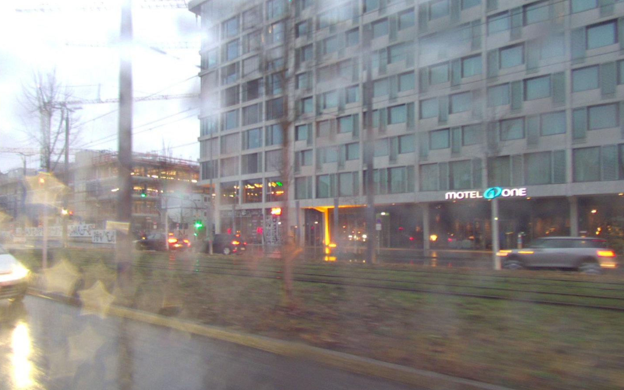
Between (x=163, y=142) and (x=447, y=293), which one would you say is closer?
(x=447, y=293)

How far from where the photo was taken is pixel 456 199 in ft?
123

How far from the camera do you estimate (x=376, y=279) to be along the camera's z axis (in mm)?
11567

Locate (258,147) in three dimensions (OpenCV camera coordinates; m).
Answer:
(-6.82, -5.81, 55.30)

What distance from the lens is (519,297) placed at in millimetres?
8518

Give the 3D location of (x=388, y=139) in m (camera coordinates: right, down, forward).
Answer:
(7.09, -5.05, 41.81)

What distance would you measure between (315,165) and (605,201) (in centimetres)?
2517

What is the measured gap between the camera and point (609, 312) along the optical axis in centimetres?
709

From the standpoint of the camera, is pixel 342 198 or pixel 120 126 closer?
pixel 120 126

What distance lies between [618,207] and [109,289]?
3518 cm

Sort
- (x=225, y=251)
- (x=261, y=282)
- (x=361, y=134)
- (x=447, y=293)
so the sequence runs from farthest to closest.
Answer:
1. (x=361, y=134)
2. (x=225, y=251)
3. (x=261, y=282)
4. (x=447, y=293)

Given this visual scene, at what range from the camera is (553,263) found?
16607 millimetres

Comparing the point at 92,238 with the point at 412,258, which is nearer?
the point at 412,258

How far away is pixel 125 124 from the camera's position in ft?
33.2

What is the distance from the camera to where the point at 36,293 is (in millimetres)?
9138

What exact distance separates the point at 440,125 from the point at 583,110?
33.3 ft

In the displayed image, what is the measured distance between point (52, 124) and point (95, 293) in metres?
6.87

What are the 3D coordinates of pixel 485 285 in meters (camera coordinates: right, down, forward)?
(4.07, 2.09, 10.52)

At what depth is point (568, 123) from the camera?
33.1 meters

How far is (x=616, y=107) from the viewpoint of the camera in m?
31.7

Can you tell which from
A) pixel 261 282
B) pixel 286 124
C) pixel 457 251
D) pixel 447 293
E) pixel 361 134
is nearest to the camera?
pixel 286 124

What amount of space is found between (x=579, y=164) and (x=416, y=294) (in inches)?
1162

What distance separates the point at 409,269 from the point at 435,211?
2605 centimetres
